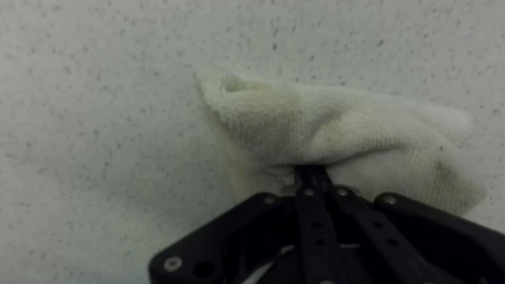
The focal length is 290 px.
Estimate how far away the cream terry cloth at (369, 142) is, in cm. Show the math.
Physical size ≈ 12.7 cm
Endpoints: (216, 133), (457, 148)
Size in the image = sqrt((457 - 216)^2 + (148 - 133)^2) = 241 px
Depth = focal length * physical size / size in the image = 290 * 12.7 / 241 = 15.3 cm
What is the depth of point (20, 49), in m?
0.14
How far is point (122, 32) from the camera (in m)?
0.14
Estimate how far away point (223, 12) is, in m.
0.14
